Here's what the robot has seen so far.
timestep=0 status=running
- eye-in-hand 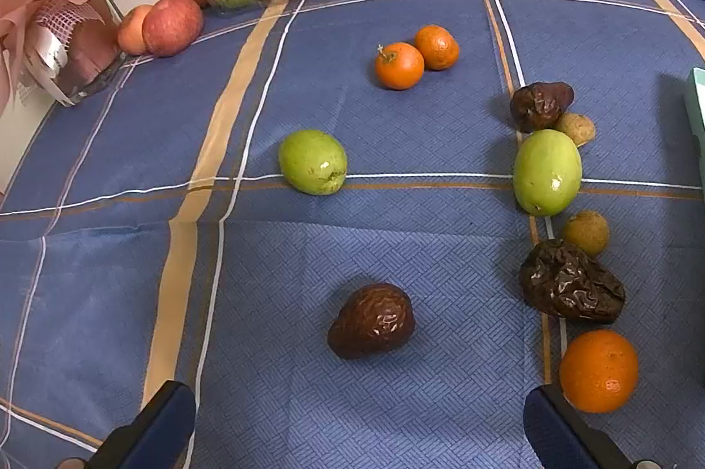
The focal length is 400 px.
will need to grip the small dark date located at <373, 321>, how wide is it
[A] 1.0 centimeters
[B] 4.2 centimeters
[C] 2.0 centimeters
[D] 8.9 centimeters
B
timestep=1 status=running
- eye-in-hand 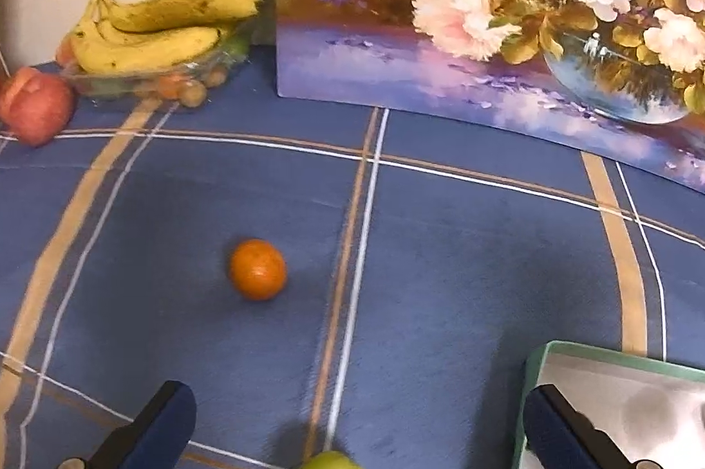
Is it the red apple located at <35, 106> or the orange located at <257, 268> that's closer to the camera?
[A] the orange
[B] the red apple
A
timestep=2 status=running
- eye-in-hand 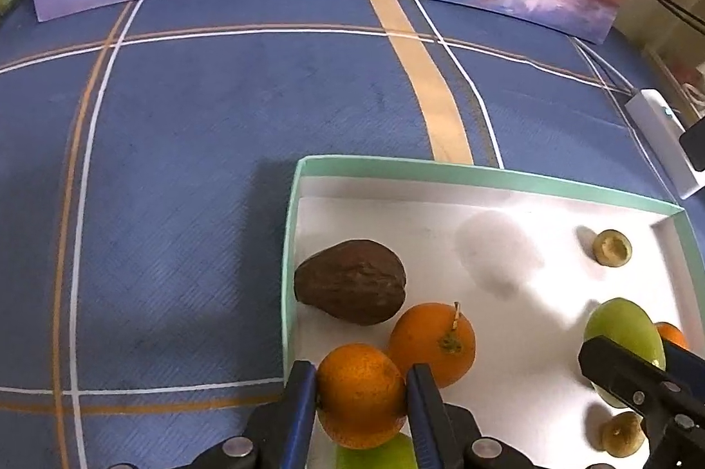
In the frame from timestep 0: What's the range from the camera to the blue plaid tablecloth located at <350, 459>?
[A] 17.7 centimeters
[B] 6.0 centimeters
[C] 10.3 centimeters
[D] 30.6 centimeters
A
